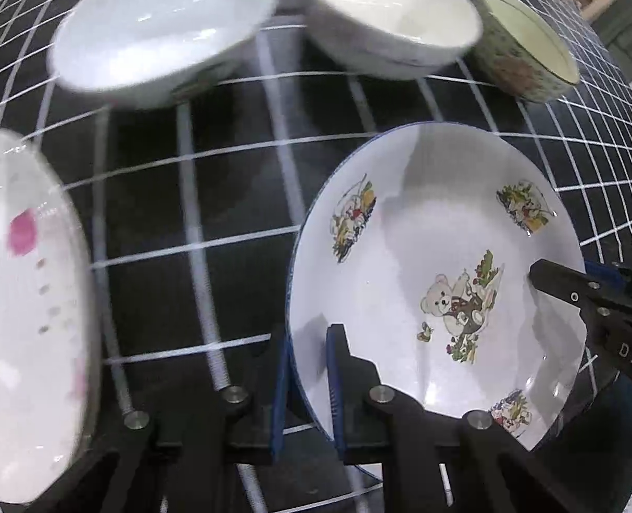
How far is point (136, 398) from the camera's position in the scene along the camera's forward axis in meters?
0.12

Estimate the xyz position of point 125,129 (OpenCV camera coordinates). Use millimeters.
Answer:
(-103, -68, 141)

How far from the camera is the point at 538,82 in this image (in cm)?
15.5

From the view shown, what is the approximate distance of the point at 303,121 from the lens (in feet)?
0.52

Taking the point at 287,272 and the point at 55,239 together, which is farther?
the point at 287,272

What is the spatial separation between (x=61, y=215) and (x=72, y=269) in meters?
0.02

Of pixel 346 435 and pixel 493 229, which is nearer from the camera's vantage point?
pixel 346 435

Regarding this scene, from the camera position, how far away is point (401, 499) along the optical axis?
45mm

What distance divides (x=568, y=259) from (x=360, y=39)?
0.544ft

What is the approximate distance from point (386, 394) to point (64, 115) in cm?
21.6

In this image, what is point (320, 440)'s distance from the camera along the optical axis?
131 mm

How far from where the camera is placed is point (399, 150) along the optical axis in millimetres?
128

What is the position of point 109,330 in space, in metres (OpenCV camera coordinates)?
(-0.095, 0.035, 0.123)

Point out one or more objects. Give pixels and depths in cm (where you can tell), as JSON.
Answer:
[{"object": "bear plate", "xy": [432, 275], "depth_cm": 14.7}, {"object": "cream bowl", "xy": [390, 9], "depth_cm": 15.8}, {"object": "cloth", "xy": [224, 191], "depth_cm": 14.5}, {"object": "white bowl", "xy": [160, 30], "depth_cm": 13.2}, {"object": "patterned bowl", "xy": [528, 46]}]

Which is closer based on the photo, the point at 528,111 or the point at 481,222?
the point at 481,222

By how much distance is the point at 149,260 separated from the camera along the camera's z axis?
5.23 inches

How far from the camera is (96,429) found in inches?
4.34

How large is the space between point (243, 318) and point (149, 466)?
8.6cm
